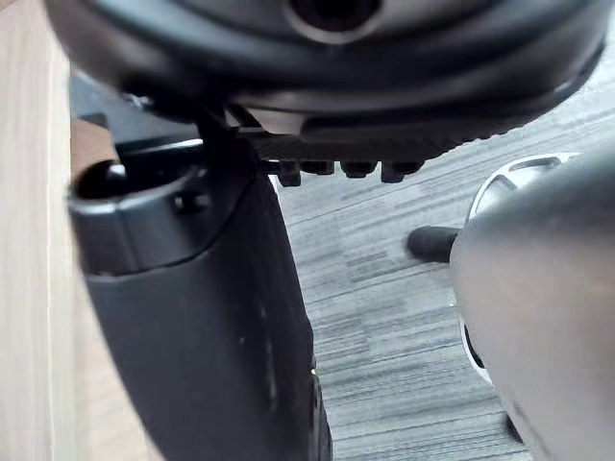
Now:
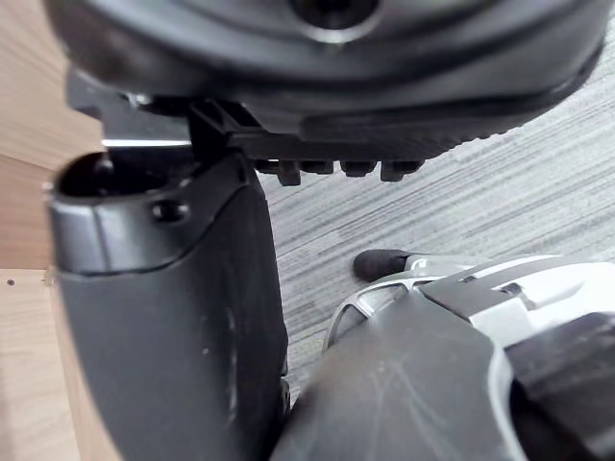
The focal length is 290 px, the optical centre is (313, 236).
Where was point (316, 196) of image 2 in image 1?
hidden
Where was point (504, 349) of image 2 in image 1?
out of view
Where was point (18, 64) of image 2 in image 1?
out of view
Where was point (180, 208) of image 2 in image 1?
moved
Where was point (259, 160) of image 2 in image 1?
on the gripper
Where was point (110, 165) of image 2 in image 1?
on the gripper
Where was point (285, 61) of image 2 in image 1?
moved
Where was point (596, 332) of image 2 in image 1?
out of view
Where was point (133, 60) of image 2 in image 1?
on the gripper
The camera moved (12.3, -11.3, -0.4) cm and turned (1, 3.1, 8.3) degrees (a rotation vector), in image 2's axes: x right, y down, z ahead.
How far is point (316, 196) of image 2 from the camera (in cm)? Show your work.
Same point in image 1: hidden, so can't triangulate
Depth by eye ≈ 61.2 cm
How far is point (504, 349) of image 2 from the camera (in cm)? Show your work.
Same point in image 1: out of view, so can't triangulate
Depth by eye ≈ 7.1 cm
